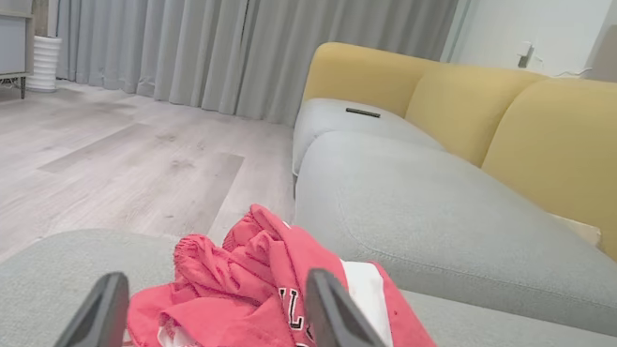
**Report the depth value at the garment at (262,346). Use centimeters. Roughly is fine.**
24 cm or so.

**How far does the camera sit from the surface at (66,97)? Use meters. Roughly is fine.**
I'd estimate 3.10 m.

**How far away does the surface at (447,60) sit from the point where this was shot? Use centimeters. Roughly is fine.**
364 cm or so.

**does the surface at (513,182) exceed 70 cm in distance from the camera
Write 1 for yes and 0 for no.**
1

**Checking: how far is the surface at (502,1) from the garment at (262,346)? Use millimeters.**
Looks like 3087 mm.

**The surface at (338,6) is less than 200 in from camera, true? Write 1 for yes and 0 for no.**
1

